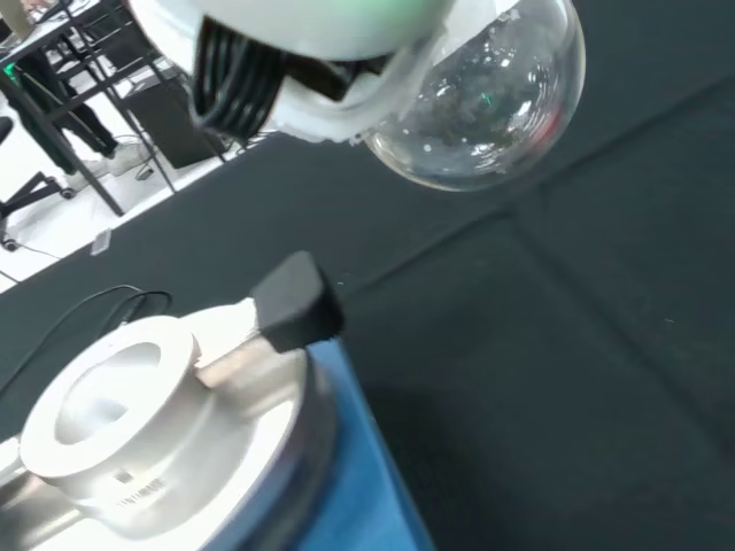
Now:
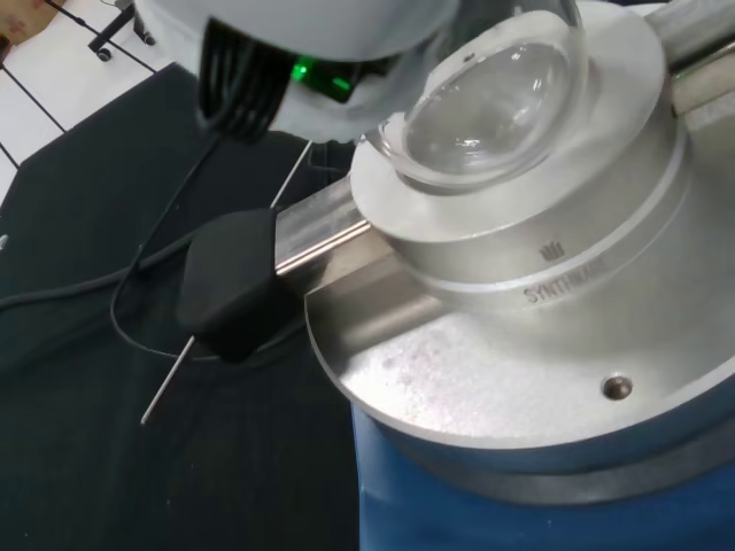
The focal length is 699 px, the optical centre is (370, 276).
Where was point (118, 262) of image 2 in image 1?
out of view
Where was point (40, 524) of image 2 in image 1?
out of view
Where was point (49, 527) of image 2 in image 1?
out of view
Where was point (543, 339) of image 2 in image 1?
[125, 533]
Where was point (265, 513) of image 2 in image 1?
out of view
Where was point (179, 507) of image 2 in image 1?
out of view
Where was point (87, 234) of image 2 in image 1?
out of view
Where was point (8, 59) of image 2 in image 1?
out of view
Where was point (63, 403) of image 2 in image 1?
out of view
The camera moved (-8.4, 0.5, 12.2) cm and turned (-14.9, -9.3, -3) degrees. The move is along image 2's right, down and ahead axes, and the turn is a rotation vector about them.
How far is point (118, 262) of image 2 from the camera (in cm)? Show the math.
Same point in image 1: out of view, so can't triangulate
Estimated depth: about 48.7 cm
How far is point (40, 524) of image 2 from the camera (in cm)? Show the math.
Same point in image 1: out of view, so can't triangulate
Estimated depth: about 35.5 cm
